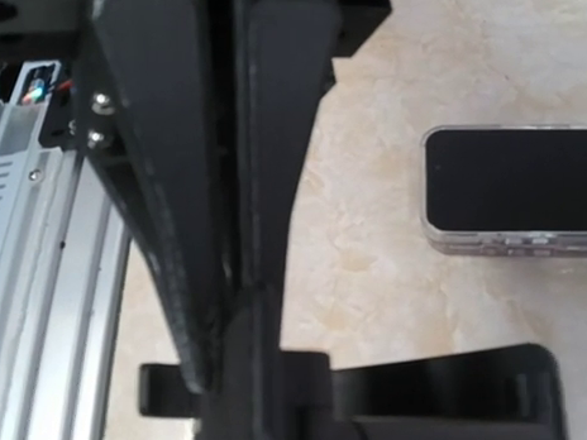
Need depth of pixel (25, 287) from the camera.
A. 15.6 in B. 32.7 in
A

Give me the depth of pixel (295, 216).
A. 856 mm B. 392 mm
B

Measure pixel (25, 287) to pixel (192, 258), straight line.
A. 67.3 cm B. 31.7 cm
B

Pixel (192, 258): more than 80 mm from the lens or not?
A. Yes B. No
A

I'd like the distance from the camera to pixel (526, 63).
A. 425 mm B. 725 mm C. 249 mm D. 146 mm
A

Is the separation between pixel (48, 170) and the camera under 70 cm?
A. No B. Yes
B

